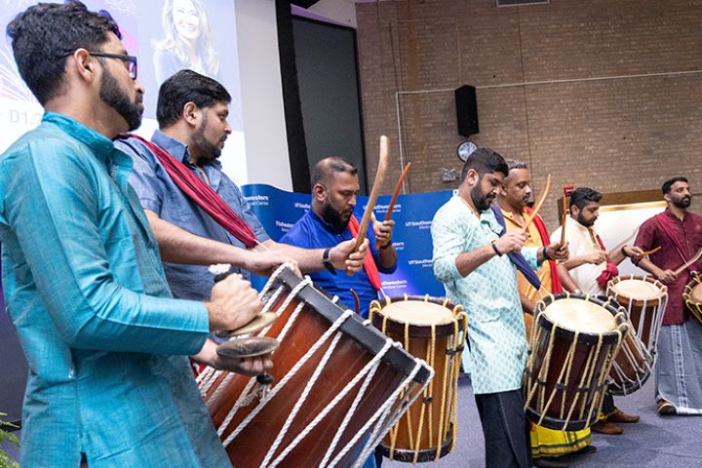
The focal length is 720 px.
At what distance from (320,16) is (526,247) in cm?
633

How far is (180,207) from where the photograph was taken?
6.37 feet

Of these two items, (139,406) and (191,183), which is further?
(191,183)

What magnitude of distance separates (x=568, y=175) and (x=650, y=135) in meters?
1.42

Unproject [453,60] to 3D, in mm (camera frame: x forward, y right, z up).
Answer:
(10703, 1525, 2566)

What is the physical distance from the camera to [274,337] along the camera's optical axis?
146cm

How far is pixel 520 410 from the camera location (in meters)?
3.21

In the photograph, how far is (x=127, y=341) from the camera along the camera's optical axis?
107cm

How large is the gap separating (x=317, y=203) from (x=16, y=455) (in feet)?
7.93

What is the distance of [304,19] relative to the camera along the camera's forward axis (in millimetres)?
8961

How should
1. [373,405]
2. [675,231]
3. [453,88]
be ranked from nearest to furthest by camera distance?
[373,405] < [675,231] < [453,88]

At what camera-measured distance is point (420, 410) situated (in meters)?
2.84

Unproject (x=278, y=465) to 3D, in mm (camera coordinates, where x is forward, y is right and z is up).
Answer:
(1413, -142, -453)

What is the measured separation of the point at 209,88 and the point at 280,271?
0.85 meters

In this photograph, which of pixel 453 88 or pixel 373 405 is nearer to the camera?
pixel 373 405

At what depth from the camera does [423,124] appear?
34.9 feet

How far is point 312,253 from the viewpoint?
206 cm

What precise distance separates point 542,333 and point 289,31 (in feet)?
16.4

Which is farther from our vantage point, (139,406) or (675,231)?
(675,231)

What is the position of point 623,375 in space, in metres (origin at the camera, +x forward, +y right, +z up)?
(4.23, 1.60, -0.83)

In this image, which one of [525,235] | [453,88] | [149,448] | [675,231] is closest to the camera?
[149,448]

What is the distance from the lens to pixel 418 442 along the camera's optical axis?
2848mm

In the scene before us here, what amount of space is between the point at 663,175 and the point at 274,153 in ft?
22.1
